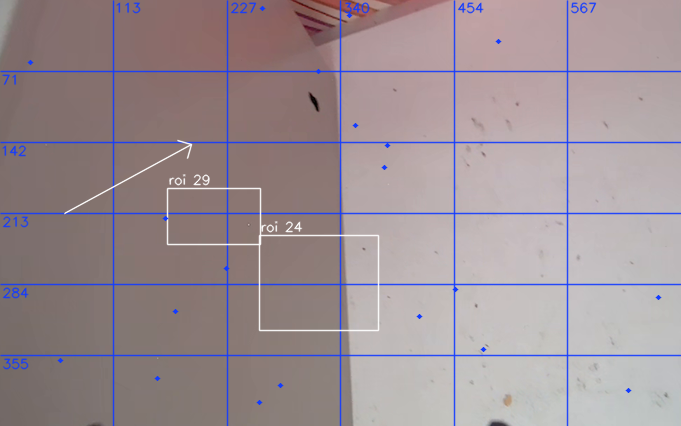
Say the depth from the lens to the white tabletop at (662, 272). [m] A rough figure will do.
0.37
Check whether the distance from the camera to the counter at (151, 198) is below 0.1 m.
no
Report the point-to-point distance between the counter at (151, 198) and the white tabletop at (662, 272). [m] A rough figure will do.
0.36
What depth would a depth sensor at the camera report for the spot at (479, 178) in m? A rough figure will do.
0.45
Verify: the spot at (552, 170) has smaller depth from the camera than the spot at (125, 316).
no
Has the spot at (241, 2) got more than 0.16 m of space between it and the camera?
yes
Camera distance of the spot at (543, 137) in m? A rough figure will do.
0.44
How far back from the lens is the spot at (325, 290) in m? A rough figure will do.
0.41
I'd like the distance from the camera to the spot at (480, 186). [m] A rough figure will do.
0.44
